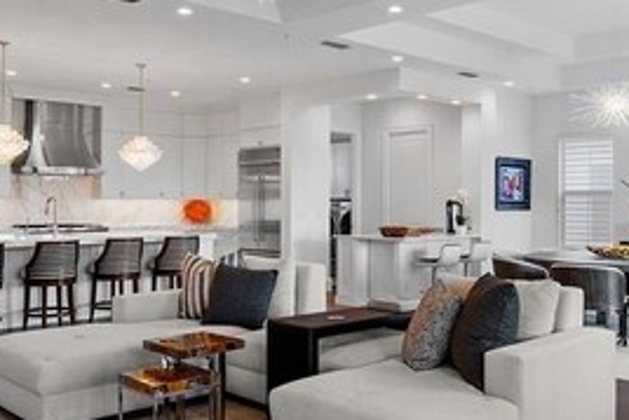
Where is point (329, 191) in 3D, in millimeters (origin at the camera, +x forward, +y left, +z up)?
(10956, -246, 280)

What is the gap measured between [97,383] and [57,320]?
384 cm

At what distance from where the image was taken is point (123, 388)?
13.7ft

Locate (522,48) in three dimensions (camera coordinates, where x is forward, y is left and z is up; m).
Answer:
(8.80, -2.52, 1.96)

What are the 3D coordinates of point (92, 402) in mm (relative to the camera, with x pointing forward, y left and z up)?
(4380, 1266, -1106)

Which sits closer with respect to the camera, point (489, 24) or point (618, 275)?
point (618, 275)

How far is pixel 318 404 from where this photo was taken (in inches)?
132

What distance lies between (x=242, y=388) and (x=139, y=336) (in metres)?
0.74

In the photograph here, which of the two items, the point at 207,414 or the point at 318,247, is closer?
the point at 207,414

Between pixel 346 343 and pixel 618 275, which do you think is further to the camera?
pixel 618 275

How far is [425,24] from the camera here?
785 cm

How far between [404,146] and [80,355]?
7963 mm

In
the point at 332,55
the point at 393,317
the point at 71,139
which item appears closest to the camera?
the point at 393,317

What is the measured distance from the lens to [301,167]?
10341 mm

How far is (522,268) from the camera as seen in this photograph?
5743mm

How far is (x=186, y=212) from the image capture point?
1267 centimetres

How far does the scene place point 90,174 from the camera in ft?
38.1

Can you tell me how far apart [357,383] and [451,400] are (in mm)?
491

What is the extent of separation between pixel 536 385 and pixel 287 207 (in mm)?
7133

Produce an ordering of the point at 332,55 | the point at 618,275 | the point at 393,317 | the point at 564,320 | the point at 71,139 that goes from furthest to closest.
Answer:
the point at 71,139
the point at 332,55
the point at 618,275
the point at 393,317
the point at 564,320

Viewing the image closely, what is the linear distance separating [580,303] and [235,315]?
2.25m

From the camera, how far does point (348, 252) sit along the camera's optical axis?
9892 millimetres

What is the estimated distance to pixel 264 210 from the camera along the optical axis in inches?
433
